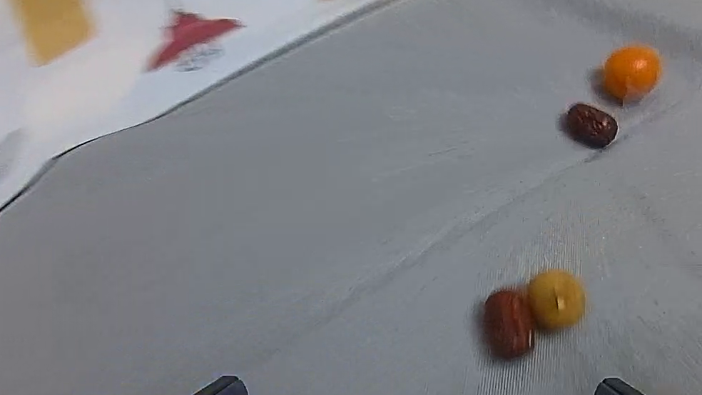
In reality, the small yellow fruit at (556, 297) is 0.025m wide.
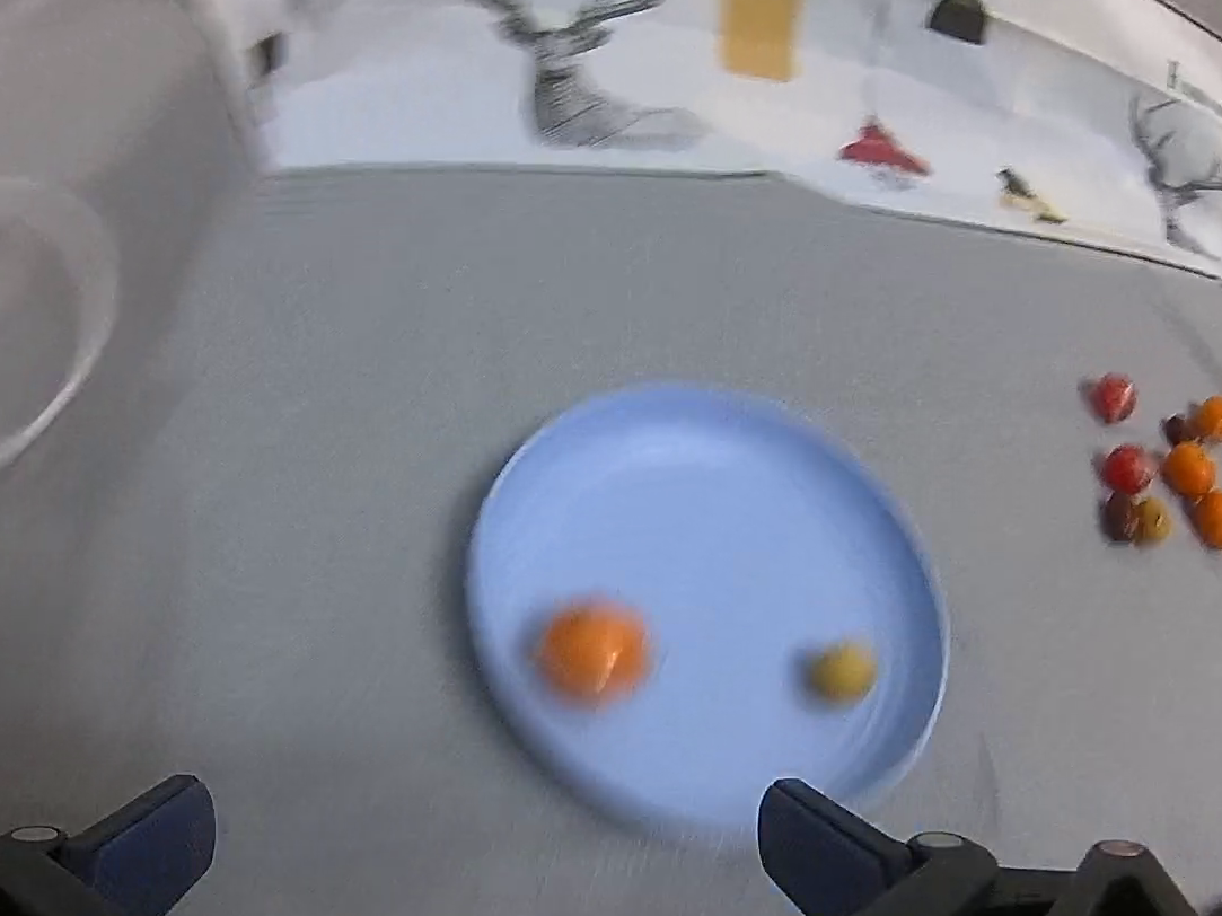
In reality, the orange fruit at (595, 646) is 0.039m wide.
